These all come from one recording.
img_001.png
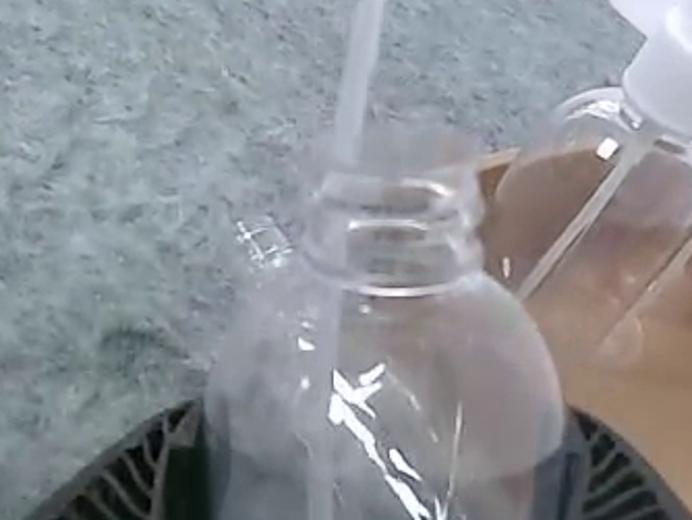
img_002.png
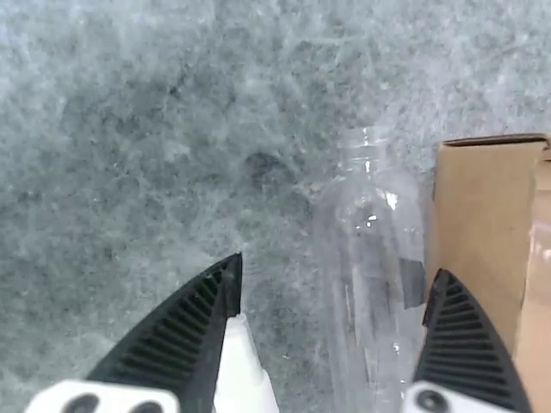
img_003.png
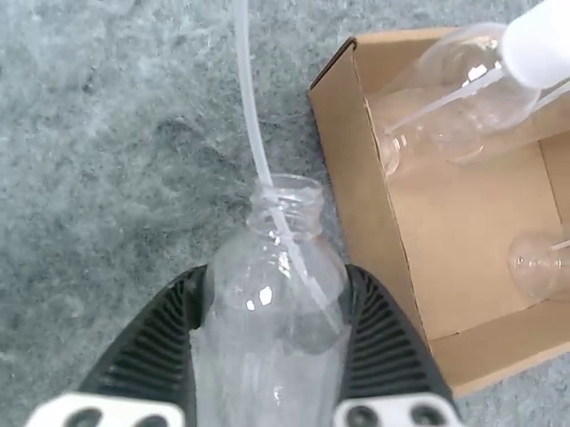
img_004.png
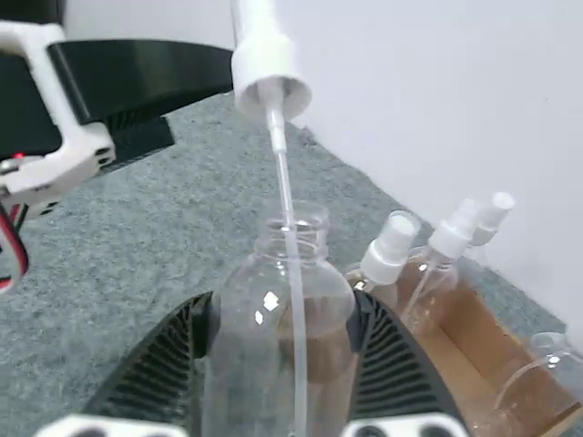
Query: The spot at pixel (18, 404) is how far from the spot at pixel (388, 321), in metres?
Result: 0.255
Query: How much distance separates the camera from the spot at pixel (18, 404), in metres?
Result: 0.249
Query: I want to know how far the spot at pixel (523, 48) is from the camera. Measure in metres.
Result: 0.465
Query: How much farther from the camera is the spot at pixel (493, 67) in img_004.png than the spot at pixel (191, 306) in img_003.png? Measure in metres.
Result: 0.372
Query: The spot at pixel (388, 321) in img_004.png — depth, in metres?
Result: 0.110
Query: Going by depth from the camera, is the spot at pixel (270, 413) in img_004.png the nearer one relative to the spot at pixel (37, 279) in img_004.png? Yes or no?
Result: yes
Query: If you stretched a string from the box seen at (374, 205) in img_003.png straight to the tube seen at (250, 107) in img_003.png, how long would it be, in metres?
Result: 0.079
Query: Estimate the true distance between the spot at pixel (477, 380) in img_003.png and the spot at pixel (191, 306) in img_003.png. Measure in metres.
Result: 0.119
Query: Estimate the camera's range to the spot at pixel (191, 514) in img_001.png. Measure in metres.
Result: 0.125
